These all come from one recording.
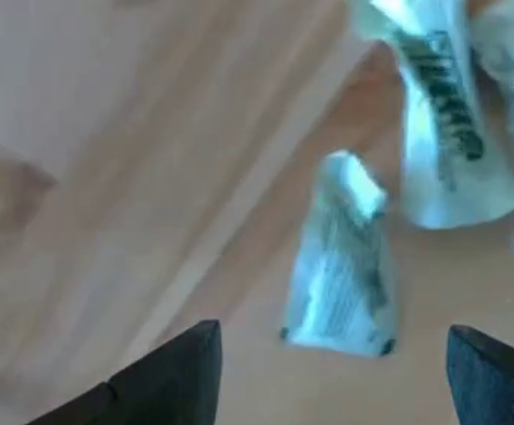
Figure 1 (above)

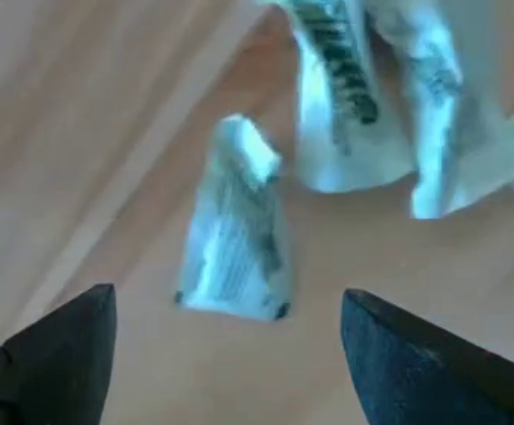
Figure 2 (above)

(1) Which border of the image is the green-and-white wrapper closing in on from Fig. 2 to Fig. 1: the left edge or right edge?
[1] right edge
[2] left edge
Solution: 1
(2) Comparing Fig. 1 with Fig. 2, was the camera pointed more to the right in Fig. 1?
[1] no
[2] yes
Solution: 1
